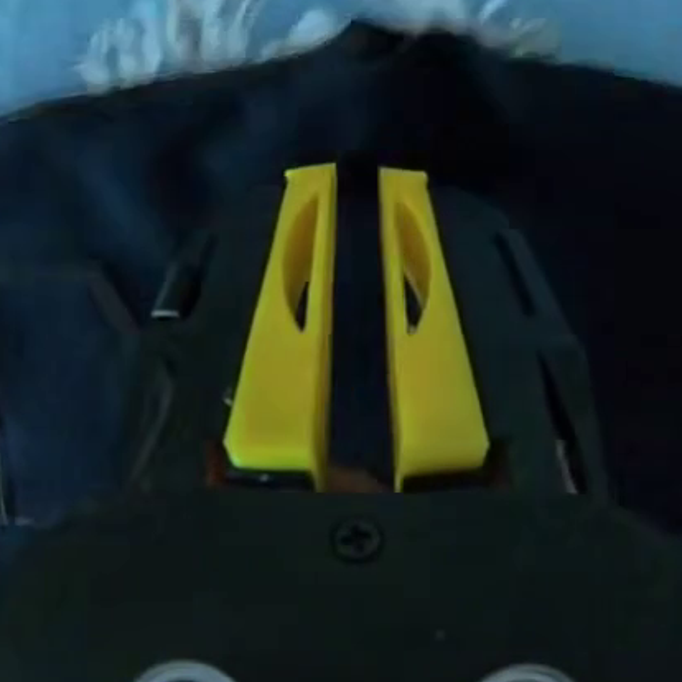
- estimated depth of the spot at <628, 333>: 297 millimeters
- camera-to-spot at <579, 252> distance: 290 millimeters
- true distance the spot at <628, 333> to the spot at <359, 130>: 236 millimeters
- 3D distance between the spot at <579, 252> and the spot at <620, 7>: 235 millimeters
